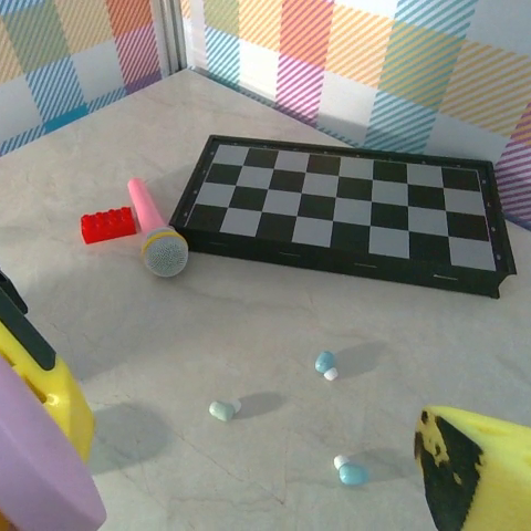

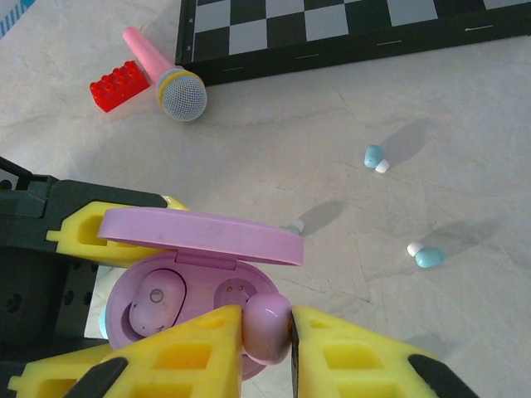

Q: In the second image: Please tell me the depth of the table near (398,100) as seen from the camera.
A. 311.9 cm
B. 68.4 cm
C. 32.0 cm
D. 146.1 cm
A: C. 32.0 cm
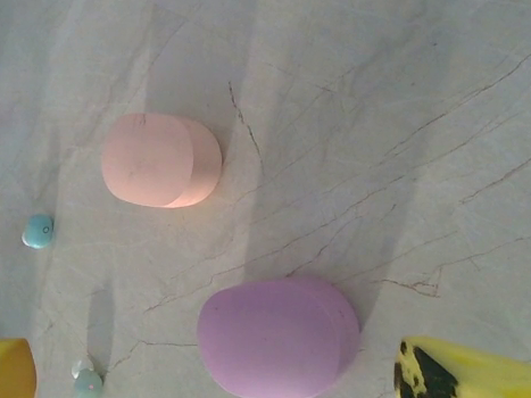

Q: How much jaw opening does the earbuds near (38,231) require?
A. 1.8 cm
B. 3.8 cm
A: A. 1.8 cm
